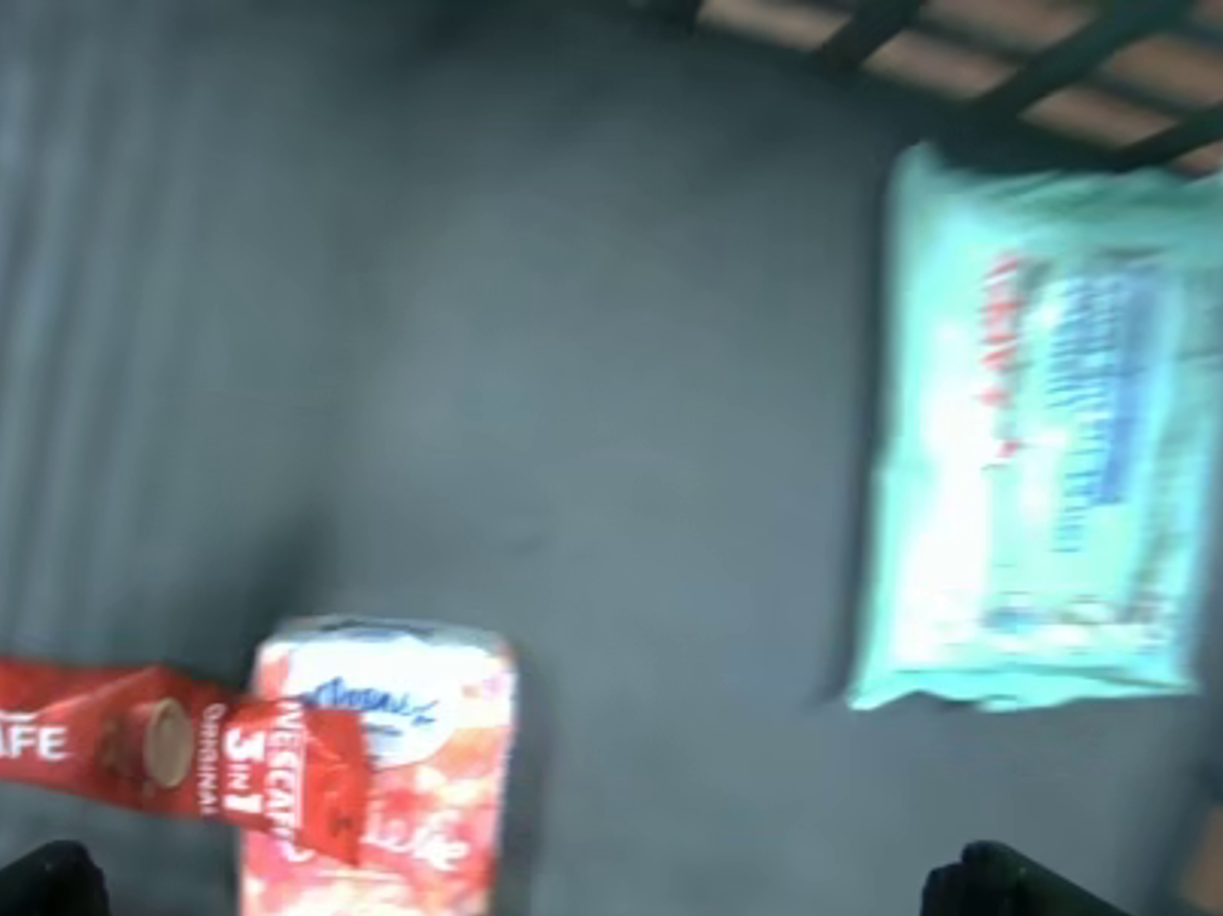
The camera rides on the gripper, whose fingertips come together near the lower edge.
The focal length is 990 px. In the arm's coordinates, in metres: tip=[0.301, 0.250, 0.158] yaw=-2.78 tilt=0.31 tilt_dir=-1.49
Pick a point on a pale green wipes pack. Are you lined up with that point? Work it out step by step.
Pale green wipes pack: pixel (1072, 274)
Going straight down, the gripper lands at: (476, 595)
Error right in the image: about 0.120 m
Error up in the image: about 0.073 m
Image right, in the arm's axes = (cos(yaw), sin(yaw)) = (cos(-2.78), sin(-2.78)) = (-0.935, -0.354)
Image up, in the arm's axes = (-sin(yaw), cos(yaw)) = (0.354, -0.935)
Move = error right * image right + error up * image up = 0.120 * (-0.935, -0.354) + 0.073 * (0.354, -0.935) = (-0.086, -0.111) m
New position = tip + move = (0.301, 0.250) + (-0.086, -0.111) = (0.215, 0.139) m
Distance to move = sqrt((-0.086)^2 + (-0.111)^2) = 0.140 m
Lined up (within 0.02 m)? 0.140 >= 0.02, so no
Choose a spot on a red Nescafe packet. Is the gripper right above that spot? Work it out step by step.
Red Nescafe packet: pixel (138, 738)
Going straight down, the gripper lands at: (476, 595)
Error right in the image: about -0.075 m
Error up in the image: about -0.028 m
Image right, in the arm's axes = (cos(yaw), sin(yaw)) = (cos(-2.78), sin(-2.78)) = (-0.935, -0.354)
Image up, in the arm's axes = (-sin(yaw), cos(yaw)) = (0.354, -0.935)
Move = error right * image right + error up * image up = -0.075 * (-0.935, -0.354) + (-0.028) * (0.354, -0.935) = (0.060, 0.053) m
New position = tip + move = (0.301, 0.250) + (0.060, 0.053) = (0.361, 0.303) m
Distance to move = sqrt(0.060^2 + 0.053^2) = 0.080 m
Lined up (within 0.02 m)? 0.080 >= 0.02, so no
